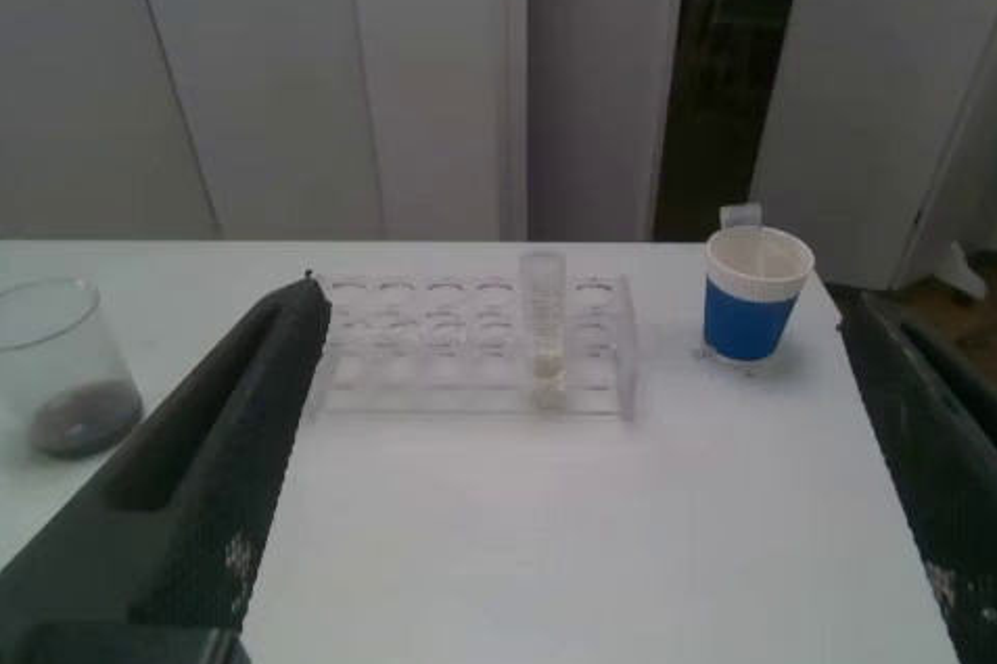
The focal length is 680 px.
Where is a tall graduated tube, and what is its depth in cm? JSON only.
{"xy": [540, 262], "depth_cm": 44.3}
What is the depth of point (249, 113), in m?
1.41
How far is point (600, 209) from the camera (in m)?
1.42
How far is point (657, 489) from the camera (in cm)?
44.4
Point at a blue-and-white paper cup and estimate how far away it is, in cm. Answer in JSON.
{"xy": [757, 276], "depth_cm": 52.3}
